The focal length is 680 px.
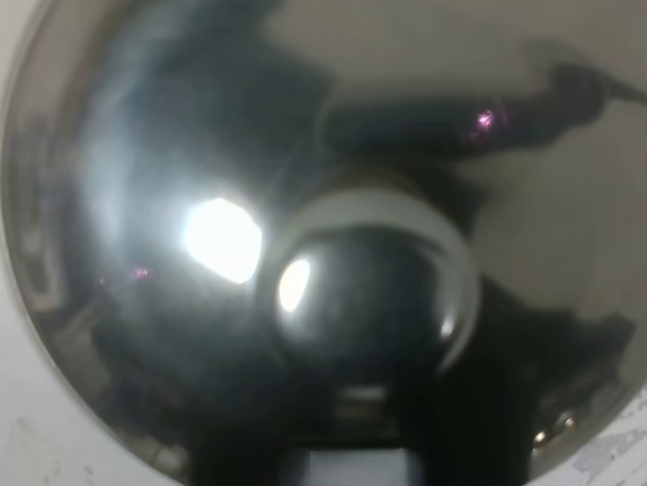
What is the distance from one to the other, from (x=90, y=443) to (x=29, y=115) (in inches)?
3.32

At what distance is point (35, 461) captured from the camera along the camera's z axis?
180 mm

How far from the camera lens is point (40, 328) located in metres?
0.166

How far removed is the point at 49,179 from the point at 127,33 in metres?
0.037

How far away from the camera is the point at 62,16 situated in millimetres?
151

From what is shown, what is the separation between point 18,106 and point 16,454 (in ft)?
0.297

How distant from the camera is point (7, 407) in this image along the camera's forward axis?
0.176 meters

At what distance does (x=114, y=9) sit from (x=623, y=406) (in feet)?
0.503

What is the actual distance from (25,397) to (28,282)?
0.033m

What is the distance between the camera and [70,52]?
15.2 centimetres

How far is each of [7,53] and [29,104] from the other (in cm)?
1.1

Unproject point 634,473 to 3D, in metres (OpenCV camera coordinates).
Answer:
(0.081, 0.060, 0.181)

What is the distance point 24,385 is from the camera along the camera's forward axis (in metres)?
0.174

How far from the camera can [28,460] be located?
7.10 inches

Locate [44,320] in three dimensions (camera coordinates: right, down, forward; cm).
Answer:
(-6.7, 1.9, 16.4)

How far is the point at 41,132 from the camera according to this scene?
0.155 m

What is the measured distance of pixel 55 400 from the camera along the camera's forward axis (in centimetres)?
17.5

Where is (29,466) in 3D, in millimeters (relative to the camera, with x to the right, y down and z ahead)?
(-77, 59, 181)
